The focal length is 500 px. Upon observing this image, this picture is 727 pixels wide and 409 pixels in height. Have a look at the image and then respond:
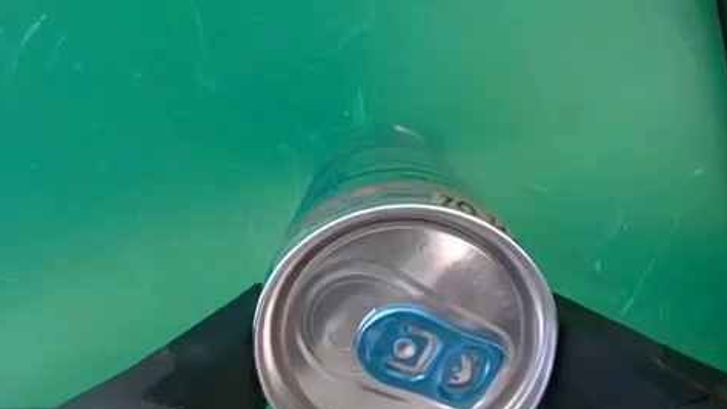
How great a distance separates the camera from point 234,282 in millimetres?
240

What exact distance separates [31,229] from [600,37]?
0.271 m

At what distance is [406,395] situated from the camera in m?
0.087

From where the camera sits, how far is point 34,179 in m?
0.227

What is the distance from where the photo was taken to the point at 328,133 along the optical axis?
0.223 m

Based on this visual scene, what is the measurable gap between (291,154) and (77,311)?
0.133 m

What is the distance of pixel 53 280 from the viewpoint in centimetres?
23.8

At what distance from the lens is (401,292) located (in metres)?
0.084

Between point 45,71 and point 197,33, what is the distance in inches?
2.73

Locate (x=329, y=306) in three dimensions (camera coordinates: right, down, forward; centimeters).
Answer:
(-0.6, 1.8, 8.5)

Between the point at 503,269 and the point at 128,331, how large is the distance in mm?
221

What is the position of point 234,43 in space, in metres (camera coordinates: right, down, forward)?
(-0.055, -0.068, 0.214)

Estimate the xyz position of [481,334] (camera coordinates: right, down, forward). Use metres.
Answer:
(0.020, 0.022, 0.084)

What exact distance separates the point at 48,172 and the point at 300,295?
198mm

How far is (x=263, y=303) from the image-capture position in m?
0.080

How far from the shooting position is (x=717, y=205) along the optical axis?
0.756 ft

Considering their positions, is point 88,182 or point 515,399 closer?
point 515,399

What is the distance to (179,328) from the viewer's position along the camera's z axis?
24.6cm

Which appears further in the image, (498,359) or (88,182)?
(88,182)

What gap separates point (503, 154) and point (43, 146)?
0.207 m

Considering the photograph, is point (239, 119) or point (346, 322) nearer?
point (346, 322)
